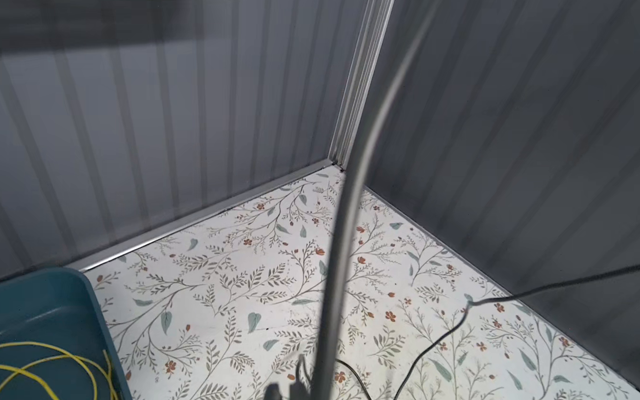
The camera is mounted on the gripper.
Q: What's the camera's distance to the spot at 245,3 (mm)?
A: 460 mm
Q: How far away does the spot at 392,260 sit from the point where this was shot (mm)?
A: 588 mm
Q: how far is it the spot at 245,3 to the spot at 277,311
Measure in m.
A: 0.415 m
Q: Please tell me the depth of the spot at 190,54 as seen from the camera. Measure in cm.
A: 43.8 cm
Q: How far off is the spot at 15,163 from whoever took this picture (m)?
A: 0.344 m
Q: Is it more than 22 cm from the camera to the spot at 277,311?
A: yes
